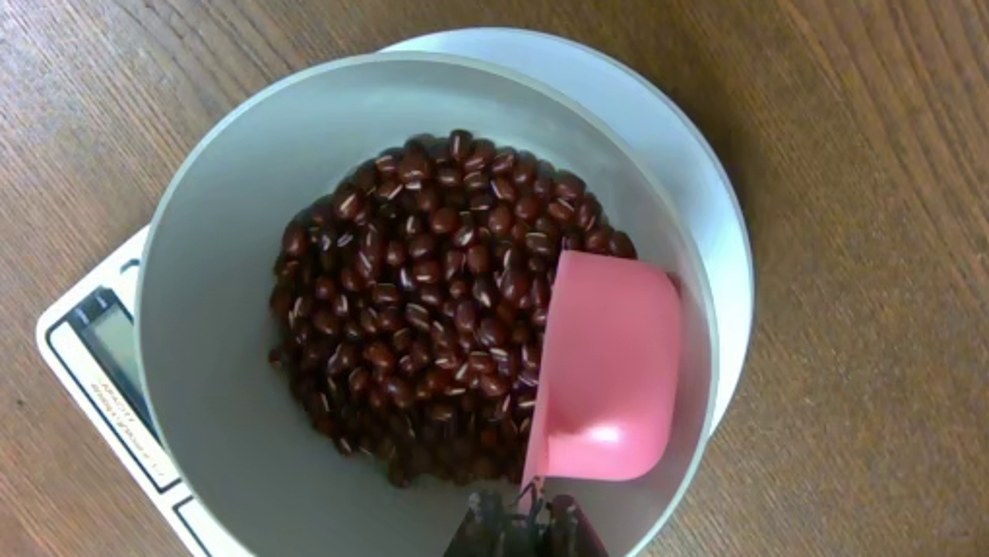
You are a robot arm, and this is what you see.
[INFO] foreground pick, the pink scoop at [606, 373] vs the white bowl at [233, 412]: the pink scoop
[INFO] the pink scoop at [606, 373] length: 1.7 inches
